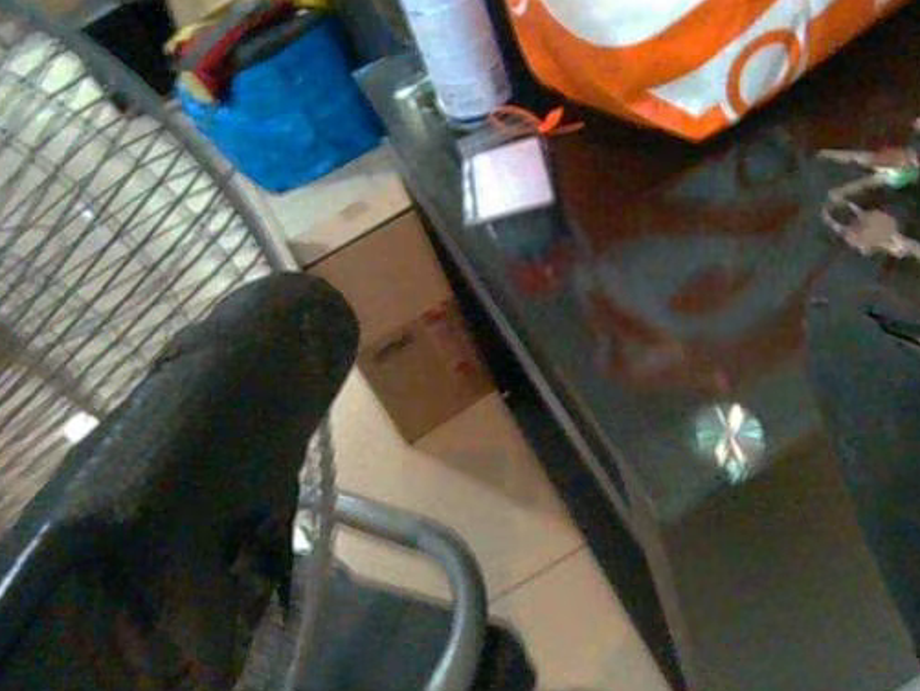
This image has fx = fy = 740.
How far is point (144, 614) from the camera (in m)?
0.060
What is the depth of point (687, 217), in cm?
42.9
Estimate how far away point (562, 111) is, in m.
0.526
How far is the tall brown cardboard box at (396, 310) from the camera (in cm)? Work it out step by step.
Real span ≈ 27.2 cm
Edge pixels: (361, 238), (449, 418)
Apparent span = √((449 - 361)² + (418 - 238)²) = 200 px
Depth = focal length · real span / apparent span = 740 · 27.2 / 200 = 100.6 cm
